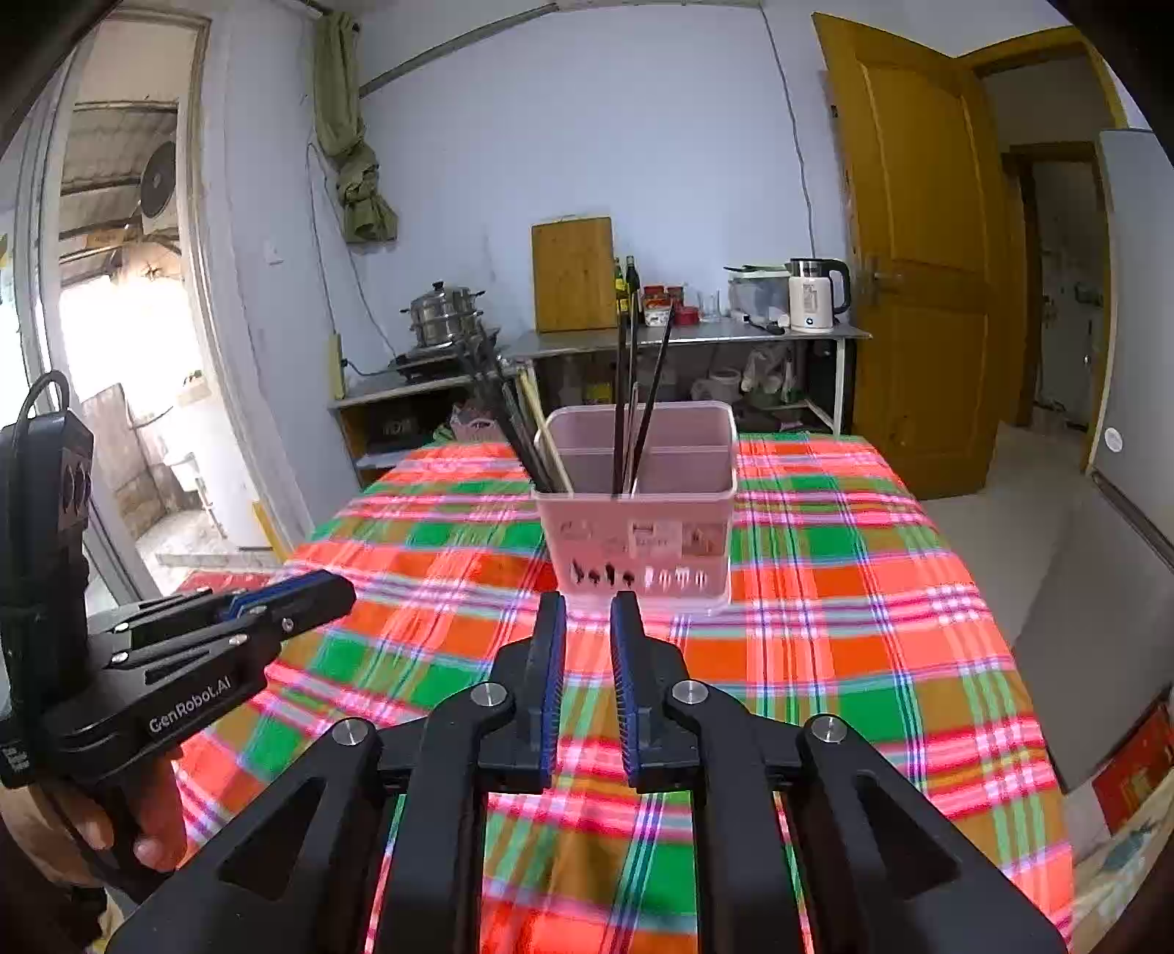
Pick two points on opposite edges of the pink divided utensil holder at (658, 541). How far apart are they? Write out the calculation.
Physical span ≈ 14.0 cm
Edges: (537, 507), (733, 507)
Span in pixels = 733 - 537 = 196 px
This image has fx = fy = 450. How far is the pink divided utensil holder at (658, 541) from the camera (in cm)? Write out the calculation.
Depth = focal length * physical span / span in pixels = 450 * 14.0 / 196 = 32.1 cm
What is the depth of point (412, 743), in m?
0.07
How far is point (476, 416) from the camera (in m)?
1.47
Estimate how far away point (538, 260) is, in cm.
159.6
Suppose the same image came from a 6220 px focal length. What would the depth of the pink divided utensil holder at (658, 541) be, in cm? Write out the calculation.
Depth = focal length * physical span / span in pixels = 6220 * 14.0 / 196 = 444.3 cm
